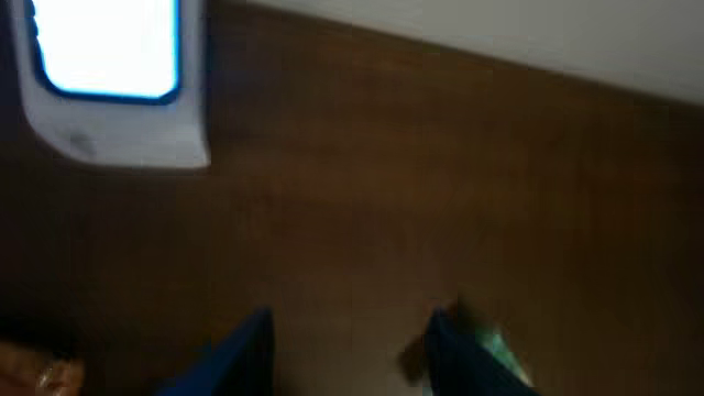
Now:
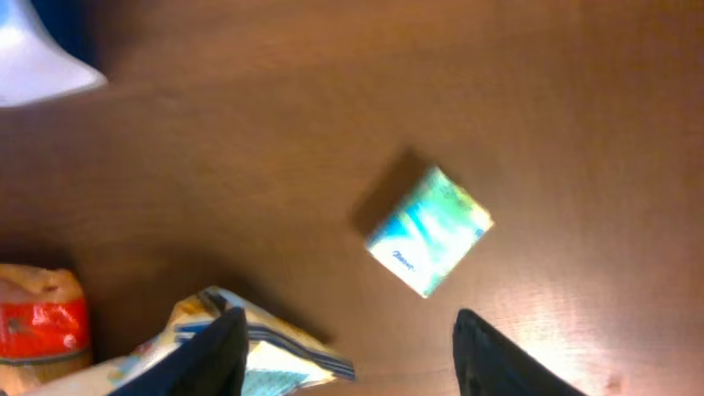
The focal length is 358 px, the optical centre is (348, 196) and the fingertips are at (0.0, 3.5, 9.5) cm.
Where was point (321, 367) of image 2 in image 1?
out of view
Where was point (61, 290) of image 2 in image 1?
[65, 389]
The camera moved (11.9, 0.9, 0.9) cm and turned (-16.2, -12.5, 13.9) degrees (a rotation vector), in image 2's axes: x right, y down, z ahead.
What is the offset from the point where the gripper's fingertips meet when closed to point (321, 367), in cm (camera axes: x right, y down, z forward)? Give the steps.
Same point in image 1: out of view, so can't triangulate
Estimated depth: about 25.2 cm
Right of the camera = (x - centre x) * depth / focal length = (321 - 348) * 25.2 / 358 = -1.9 cm
Down from the camera = (y - centre y) * depth / focal length = (367 - 196) * 25.2 / 358 = 12.0 cm
Offset = (right, down, depth) - fingertips = (-1.9, 12.0, 25.2) - (0.0, 3.5, 9.5) = (-1.9, 8.5, 15.7) cm
If I closed now, would that point be between the fingertips? no
